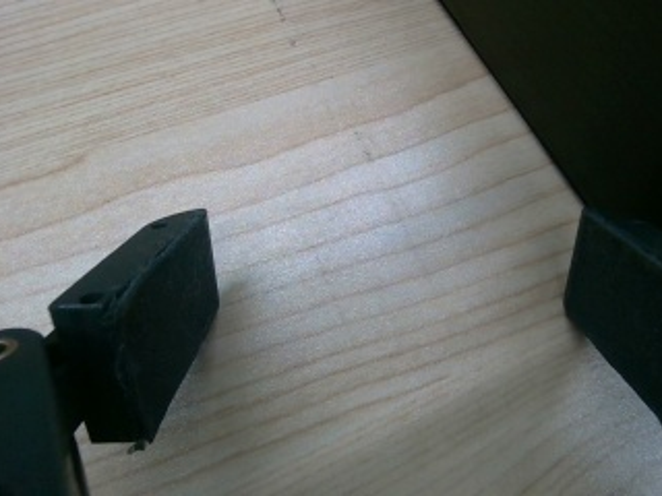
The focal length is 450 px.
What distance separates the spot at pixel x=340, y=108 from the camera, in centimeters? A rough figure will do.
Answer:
12 centimeters
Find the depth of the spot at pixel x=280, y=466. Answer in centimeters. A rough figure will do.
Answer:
9 centimeters
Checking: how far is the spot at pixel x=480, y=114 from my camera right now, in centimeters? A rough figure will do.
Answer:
12 centimeters
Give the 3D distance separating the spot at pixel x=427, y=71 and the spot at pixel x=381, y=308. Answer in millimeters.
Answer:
72 millimeters
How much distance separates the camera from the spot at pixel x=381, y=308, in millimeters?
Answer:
99 millimeters
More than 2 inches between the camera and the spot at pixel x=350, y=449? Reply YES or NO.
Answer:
YES
